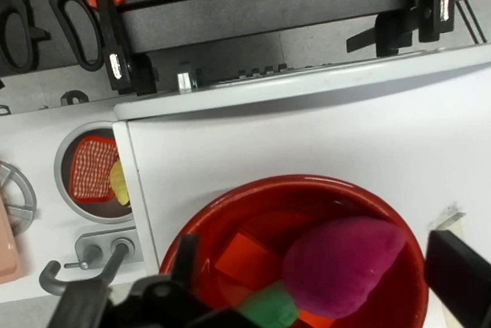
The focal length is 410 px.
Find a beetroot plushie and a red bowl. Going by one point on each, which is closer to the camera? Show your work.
Beetroot plushie: at (340, 258), depth ≈ 22.6 cm
Red bowl: at (279, 205), depth ≈ 27.0 cm
Depths: 22.6 < 27.0
Closer: beetroot plushie
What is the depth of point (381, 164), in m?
0.275
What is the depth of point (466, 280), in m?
0.126
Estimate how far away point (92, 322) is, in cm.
9.5
